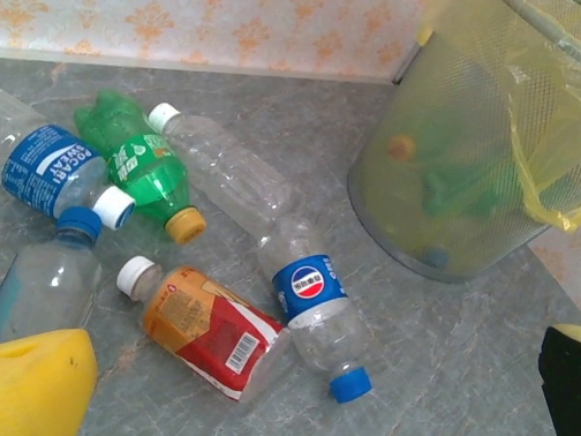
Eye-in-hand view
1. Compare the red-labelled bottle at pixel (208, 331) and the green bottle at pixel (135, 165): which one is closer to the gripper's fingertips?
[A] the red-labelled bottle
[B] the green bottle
A
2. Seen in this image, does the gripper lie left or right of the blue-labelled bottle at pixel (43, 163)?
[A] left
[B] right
B
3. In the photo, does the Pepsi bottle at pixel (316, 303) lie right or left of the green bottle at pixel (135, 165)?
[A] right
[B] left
A
